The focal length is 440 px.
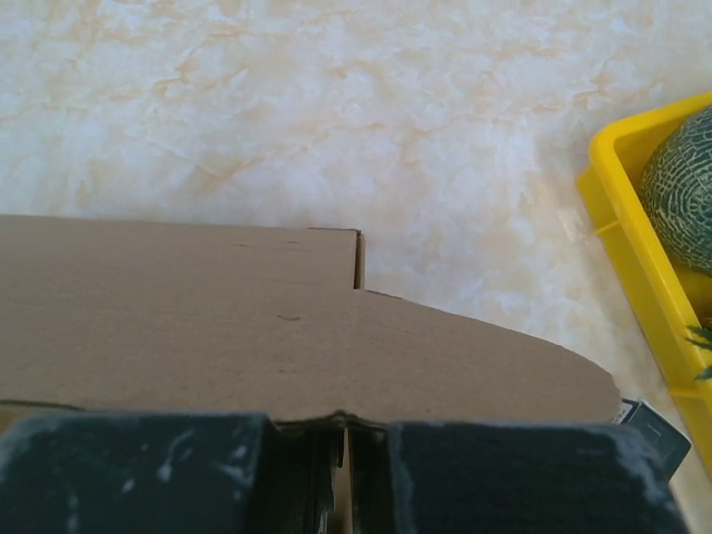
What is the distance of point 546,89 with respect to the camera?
0.363 m

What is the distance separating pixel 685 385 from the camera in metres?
0.292

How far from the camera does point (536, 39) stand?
1.217 feet

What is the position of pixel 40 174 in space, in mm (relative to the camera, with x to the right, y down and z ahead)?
(-253, -78, 346)

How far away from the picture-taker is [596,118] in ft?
1.175

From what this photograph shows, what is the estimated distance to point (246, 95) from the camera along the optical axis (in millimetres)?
360

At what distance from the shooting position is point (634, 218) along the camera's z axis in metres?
0.277

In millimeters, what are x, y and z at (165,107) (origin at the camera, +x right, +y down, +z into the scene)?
(-157, -135, 357)

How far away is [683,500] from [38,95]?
586 mm

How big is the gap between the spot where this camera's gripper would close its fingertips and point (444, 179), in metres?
0.231

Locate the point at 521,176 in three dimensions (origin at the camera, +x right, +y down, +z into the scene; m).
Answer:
(0.133, -0.076, 0.349)

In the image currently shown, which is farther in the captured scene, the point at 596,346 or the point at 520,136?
the point at 520,136

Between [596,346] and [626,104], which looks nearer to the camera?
[596,346]

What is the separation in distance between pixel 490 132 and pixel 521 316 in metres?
0.150

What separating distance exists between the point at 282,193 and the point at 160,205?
0.096m

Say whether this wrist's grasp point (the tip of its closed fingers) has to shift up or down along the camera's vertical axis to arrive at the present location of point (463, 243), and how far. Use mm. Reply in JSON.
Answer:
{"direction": "up", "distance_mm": 42}

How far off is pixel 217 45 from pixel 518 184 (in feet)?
0.911

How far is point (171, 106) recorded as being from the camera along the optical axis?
0.357 m

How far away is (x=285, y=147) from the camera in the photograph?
351mm

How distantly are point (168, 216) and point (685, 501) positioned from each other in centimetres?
43.3

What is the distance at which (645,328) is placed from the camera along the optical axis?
320mm

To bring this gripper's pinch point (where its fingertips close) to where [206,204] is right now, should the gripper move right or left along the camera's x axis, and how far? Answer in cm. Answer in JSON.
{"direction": "left", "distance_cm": 11.4}

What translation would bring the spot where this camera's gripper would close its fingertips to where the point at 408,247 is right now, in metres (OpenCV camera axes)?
(0.045, -0.038, 0.188)

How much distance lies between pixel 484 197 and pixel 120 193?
0.289 m
